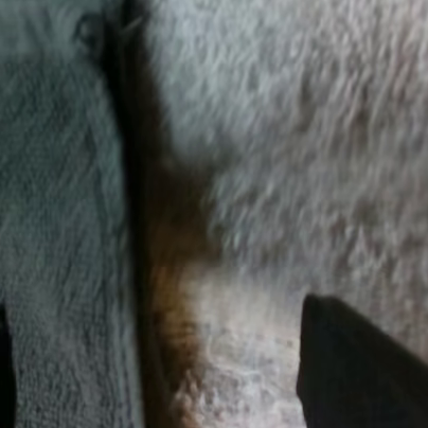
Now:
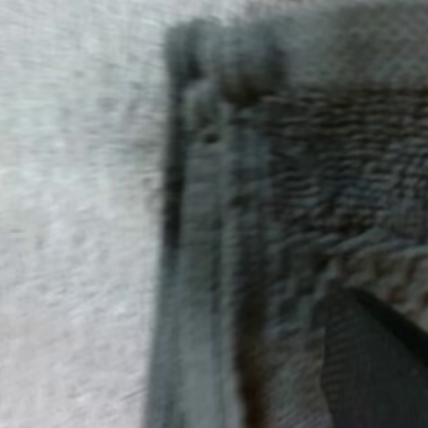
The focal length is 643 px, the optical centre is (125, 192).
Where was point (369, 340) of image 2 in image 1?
on the gripper
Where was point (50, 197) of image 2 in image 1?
out of view
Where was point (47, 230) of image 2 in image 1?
out of view
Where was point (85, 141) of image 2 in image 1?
out of view
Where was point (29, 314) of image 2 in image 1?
out of view
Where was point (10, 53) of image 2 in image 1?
out of view
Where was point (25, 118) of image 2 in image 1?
out of view
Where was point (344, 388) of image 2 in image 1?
on the gripper
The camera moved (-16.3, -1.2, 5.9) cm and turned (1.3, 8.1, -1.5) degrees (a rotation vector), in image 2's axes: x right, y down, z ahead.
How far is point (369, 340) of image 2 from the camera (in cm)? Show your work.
Same point in image 1: it moves with the camera, so can't triangulate
Estimated depth ≈ 9.8 cm
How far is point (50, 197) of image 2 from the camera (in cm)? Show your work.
Same point in image 1: out of view, so can't triangulate
Estimated depth ≈ 18.2 cm
